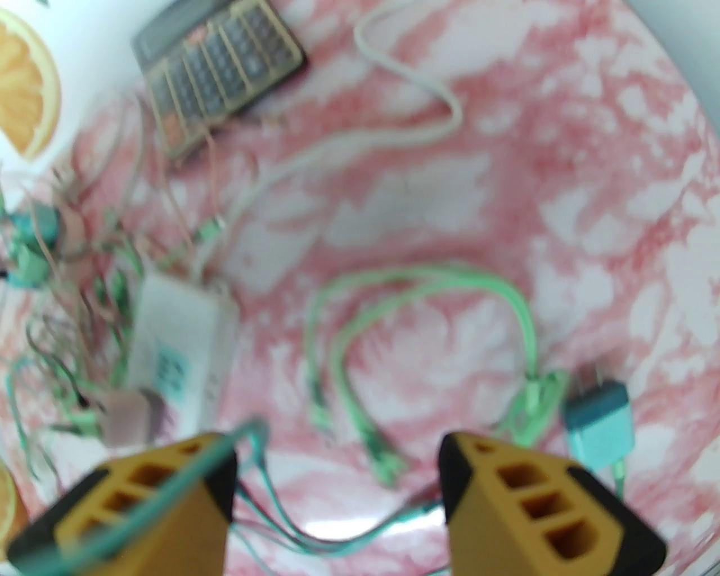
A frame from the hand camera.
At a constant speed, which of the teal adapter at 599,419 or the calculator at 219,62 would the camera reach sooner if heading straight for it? the teal adapter
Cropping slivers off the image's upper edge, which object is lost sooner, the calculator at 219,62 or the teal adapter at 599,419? the calculator
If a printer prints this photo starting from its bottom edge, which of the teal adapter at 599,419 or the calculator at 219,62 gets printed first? the teal adapter
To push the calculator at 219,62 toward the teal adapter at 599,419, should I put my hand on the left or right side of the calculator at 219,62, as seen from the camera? left
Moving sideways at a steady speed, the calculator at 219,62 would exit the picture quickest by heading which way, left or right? left
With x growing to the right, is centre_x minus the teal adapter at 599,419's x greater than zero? no
